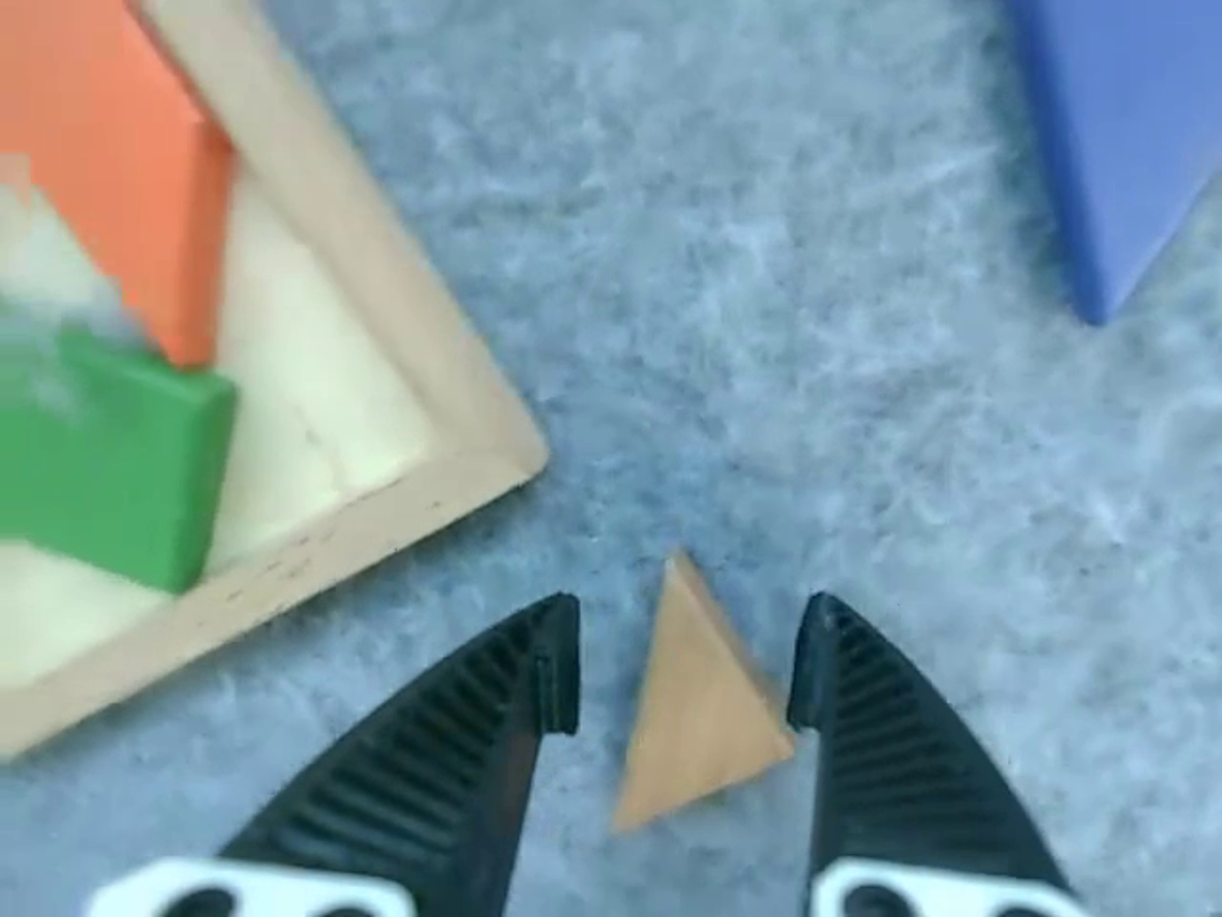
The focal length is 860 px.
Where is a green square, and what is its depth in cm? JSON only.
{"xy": [107, 461], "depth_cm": 12.3}
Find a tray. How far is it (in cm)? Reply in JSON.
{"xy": [415, 335], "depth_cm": 11.4}
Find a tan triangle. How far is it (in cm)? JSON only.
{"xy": [695, 707], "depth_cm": 12.7}
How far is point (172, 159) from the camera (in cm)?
10.8
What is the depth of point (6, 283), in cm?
12.2
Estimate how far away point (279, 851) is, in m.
0.078
